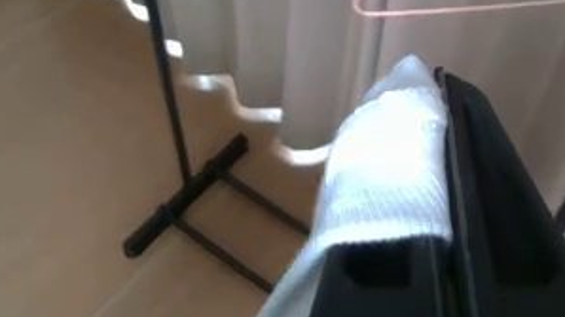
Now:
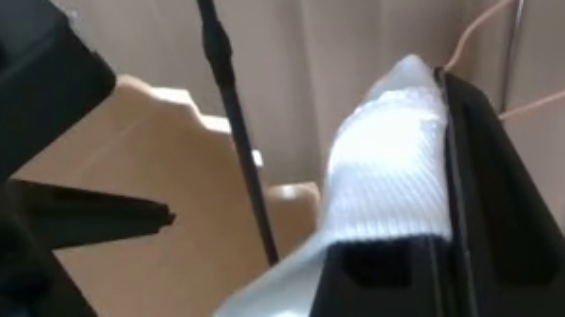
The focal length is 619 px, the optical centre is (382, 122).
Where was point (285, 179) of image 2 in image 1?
[203, 70]
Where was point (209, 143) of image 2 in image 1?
[133, 34]
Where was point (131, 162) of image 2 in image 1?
[53, 43]
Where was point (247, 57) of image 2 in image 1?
out of view
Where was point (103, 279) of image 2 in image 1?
[15, 145]
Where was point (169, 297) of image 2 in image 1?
[79, 166]
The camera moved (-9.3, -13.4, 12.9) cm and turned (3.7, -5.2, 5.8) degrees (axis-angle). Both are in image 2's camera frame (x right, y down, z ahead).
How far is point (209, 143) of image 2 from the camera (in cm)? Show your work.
Match in image 1: (133, 34)
Lens distortion: small
Corrected for the turn = (133, 34) rotated by (-3.7, 5.2, -5.8) degrees = (192, 98)
Parallax in y = 98 − 143 = -45 px
Pixels from centre = 98 − 122 = -24 px
Depth = (focal length × move down − pixels from centre × move ahead) ÷ parallax = (619 × (-13.4) − (-24) × 12.9) ÷ (-45) = (-8294.6 − (-309.6)) ÷ (-45) = -7985 ÷ (-45) = 177.4 cm
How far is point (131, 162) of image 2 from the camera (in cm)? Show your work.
Match in image 1: (53, 43)
Lens distortion: small
Corrected for the turn = (53, 43) rotated by (-3.7, 5.2, -5.8) degrees = (119, 115)
Parallax in y = 115 − 162 = -47 px
Pixels from centre = 115 − 122 = -7 px
Depth = (focal length × move down − pixels from centre × move ahead) ÷ parallax = (619 × (-13.4) − (-7) × 12.9) ÷ (-47) = (-8294.6 − (-90.3)) ÷ (-47) = -8204.3 ÷ (-47) = 174.6 cm
